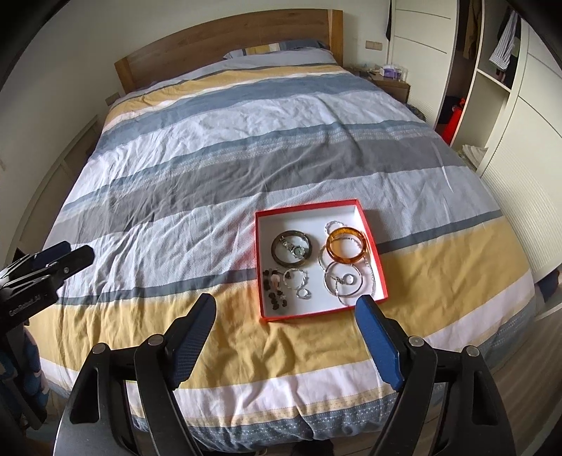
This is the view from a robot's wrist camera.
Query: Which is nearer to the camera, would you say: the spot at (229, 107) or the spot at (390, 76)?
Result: The spot at (229, 107).
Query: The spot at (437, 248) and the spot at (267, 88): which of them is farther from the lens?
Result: The spot at (267, 88).
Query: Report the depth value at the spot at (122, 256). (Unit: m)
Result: 0.421 meters.
